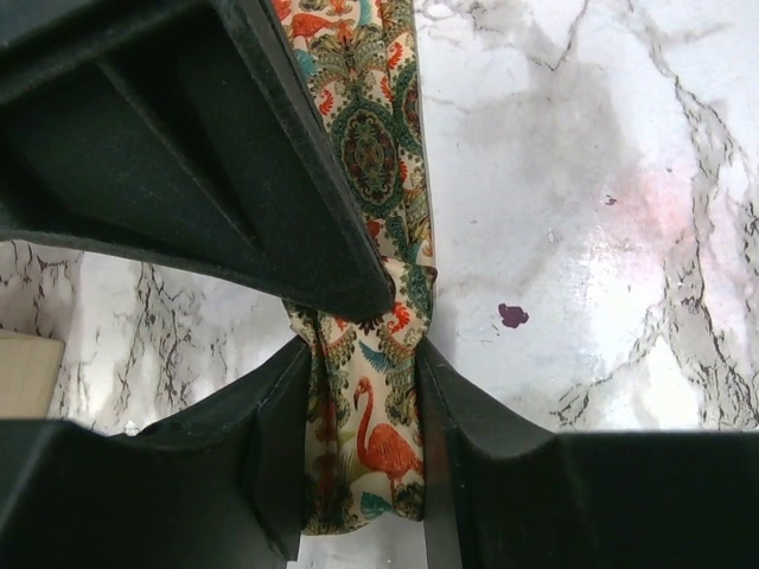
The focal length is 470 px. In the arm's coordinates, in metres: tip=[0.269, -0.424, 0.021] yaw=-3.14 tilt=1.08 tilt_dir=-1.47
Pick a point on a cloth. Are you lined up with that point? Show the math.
Cloth: at (354, 48)
Spot straight below the gripper: (362, 348)
Error right in the picture ≈ -0.003 m
Error up in the picture ≈ 0.106 m
Picture right, in the arm's axes = (cos(yaw), sin(yaw)) = (cos(-3.14), sin(-3.14)) = (-1.000, -0.002)
Picture up, in the arm's axes = (-sin(yaw), cos(yaw)) = (0.002, -1.000)
Move = error right × picture right + error up × picture up = -0.003 × (-1.000, -0.002) + 0.106 × (0.002, -1.000) = (0.003, -0.106) m
Goal = tip + move = (0.269, -0.424) + (0.003, -0.106) = (0.272, -0.530) m
Distance to move = √(0.003² + (-0.106)²) = 0.106 m
Lined up (within 0.02 m)? 0.106 ≥ 0.02, so no
